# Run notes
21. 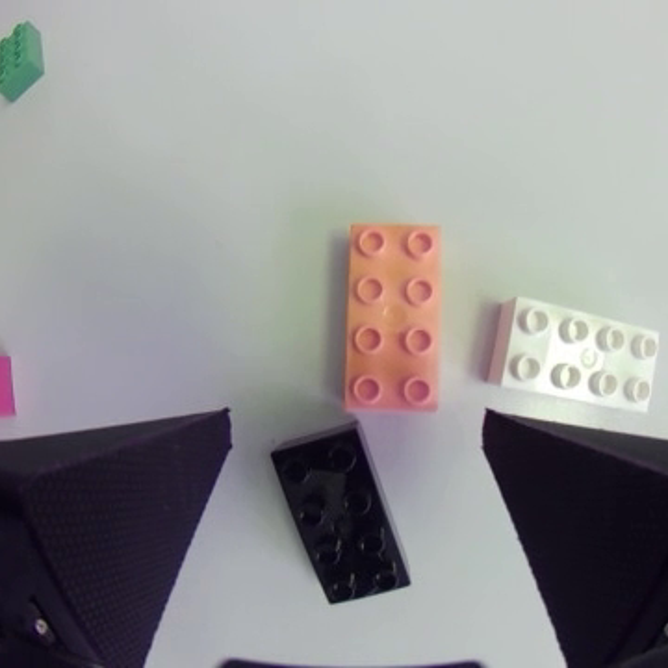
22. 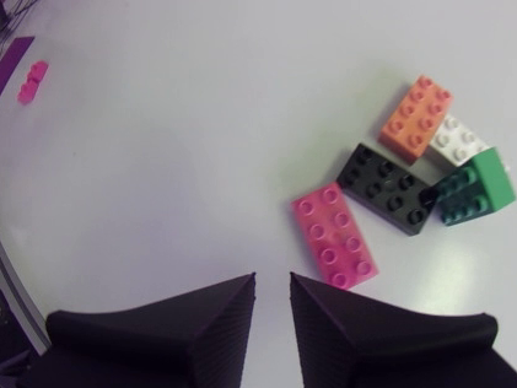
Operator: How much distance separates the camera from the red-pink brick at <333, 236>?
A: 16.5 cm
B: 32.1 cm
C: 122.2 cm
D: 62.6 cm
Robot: A
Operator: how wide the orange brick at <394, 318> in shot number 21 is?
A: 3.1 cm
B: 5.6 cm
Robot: A
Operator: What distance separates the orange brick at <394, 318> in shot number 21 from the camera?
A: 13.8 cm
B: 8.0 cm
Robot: A
